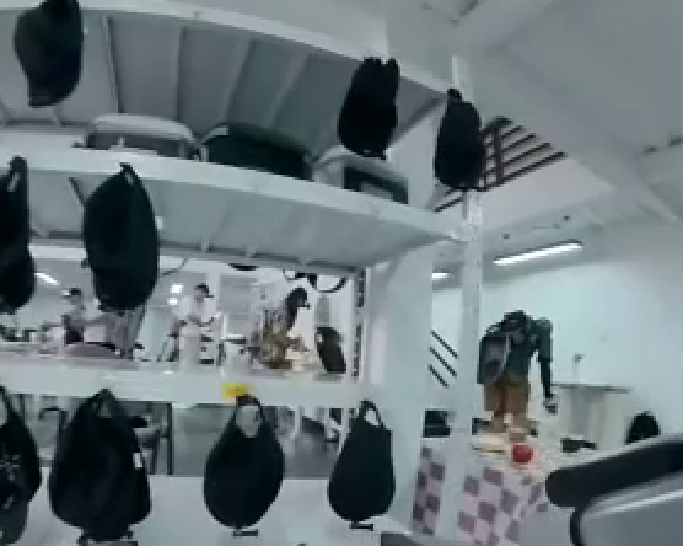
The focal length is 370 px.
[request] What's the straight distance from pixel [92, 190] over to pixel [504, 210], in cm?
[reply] Taking depth into account, pixel [92, 190] and pixel [504, 210] are 439.0 centimeters apart.
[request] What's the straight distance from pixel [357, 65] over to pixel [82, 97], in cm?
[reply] Taking depth into account, pixel [357, 65] and pixel [82, 97] are 84.9 centimeters apart.
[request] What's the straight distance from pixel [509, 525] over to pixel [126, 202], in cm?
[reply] Taking depth into account, pixel [509, 525] and pixel [126, 202] are 133.8 centimeters apart.
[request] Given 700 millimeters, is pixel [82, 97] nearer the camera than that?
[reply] no
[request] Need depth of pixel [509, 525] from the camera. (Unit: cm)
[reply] In camera coordinates, pixel [509, 525] has a depth of 97.5 centimeters.
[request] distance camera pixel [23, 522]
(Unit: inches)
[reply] Pixel [23, 522] appears at a camera distance of 15.0 inches.
